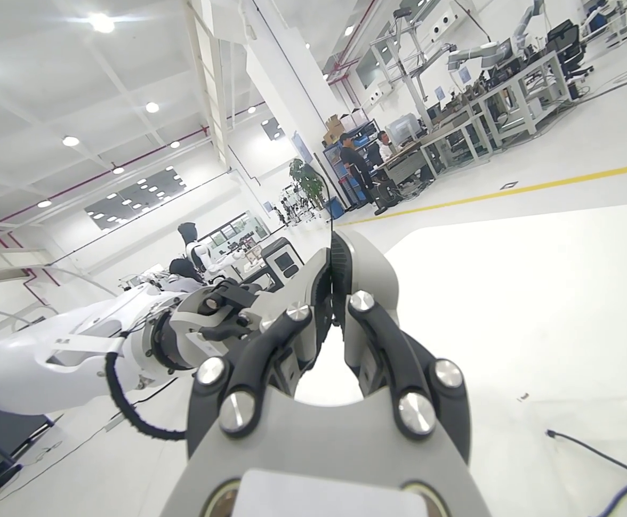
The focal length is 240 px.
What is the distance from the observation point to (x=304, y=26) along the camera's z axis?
15.791 feet

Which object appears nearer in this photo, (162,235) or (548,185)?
(548,185)

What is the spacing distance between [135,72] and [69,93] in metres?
1.110

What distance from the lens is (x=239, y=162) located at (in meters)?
6.543

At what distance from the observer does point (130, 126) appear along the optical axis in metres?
5.489

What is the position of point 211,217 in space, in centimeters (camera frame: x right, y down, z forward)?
(-271.0, -112.9, 657.3)

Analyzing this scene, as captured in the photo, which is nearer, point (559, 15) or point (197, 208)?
point (559, 15)

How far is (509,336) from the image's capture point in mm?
291

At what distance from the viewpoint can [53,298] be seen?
5520 mm

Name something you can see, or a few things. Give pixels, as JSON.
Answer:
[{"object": "zip tie", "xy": [331, 232]}]

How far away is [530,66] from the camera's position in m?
2.707

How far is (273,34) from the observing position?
413.6cm

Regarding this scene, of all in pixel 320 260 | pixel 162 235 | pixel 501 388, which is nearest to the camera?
pixel 320 260

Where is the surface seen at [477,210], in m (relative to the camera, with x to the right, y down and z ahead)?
(1.604, -0.473, 2.163)

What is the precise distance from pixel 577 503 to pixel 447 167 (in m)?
4.703

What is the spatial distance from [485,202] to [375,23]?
19.446 feet

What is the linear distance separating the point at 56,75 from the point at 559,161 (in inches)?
270.91

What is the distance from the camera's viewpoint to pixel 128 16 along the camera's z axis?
12.348 feet
